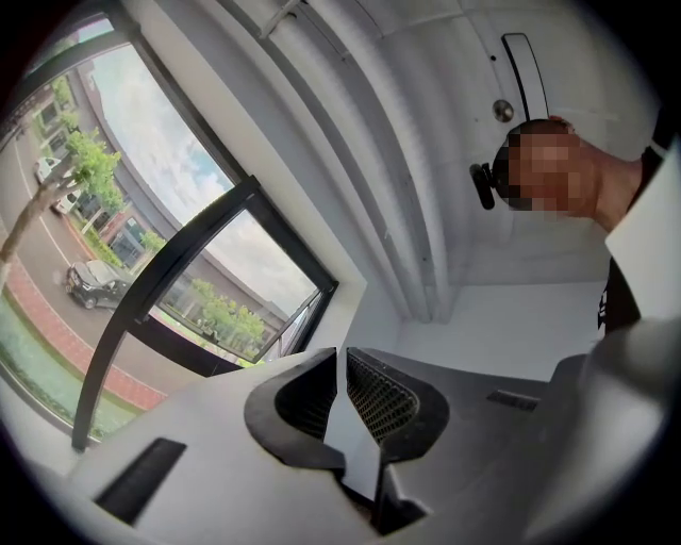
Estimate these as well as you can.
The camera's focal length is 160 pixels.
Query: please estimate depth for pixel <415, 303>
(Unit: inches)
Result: about 58.5 inches
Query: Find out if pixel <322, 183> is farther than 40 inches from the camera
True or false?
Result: false
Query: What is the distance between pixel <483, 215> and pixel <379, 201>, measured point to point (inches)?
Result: about 65.5 inches
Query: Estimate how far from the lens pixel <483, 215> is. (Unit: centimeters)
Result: about 149.2 centimeters
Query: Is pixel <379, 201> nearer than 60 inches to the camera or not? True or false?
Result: true
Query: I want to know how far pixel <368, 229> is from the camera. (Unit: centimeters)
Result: about 105.6 centimeters
